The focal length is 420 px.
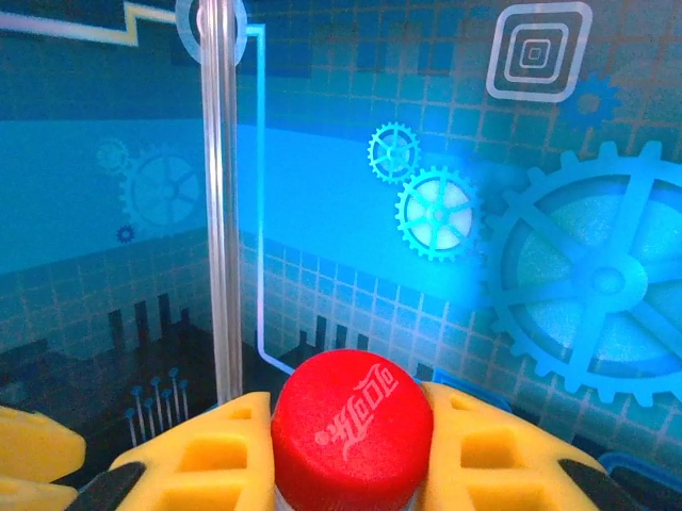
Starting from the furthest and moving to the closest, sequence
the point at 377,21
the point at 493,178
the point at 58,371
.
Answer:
1. the point at 58,371
2. the point at 377,21
3. the point at 493,178

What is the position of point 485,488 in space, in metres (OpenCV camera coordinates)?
(0.020, 0.031, 0.057)

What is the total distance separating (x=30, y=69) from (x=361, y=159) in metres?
0.425

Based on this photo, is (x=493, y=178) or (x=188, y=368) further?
(x=188, y=368)

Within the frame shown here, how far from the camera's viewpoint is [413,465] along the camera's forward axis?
7.1cm

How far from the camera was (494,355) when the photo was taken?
544 mm

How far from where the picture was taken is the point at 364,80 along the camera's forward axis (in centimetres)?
55.5

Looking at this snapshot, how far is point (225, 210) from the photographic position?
2.500 ft

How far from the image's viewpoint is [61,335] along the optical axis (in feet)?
2.019

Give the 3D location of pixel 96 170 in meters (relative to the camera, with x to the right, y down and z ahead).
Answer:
(-0.353, -0.128, 0.593)

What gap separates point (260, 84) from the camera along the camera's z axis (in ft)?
2.181

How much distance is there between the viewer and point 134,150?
627 mm

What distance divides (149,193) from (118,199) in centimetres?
5.0

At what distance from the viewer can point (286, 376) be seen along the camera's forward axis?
0.816 meters

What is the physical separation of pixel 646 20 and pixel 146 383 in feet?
2.846

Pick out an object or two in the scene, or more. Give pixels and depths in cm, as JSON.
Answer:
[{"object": "red cap", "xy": [352, 416], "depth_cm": 7.6}]

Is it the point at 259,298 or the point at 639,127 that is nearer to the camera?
the point at 639,127

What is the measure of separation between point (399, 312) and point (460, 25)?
379mm
